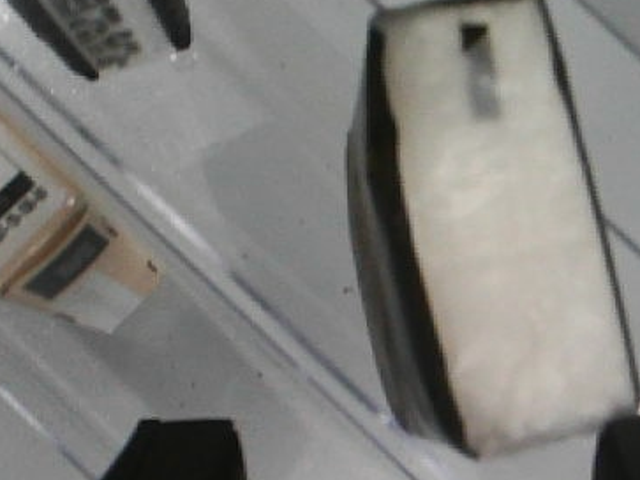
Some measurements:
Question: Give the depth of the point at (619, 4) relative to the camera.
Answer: 10.7in

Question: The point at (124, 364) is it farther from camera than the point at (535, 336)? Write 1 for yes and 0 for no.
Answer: 1

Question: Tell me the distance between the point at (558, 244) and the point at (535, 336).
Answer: 0.4in

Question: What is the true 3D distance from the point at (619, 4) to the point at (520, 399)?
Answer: 8.3in

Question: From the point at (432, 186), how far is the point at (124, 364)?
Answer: 6.5in

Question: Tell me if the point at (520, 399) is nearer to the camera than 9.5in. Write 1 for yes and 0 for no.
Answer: 1

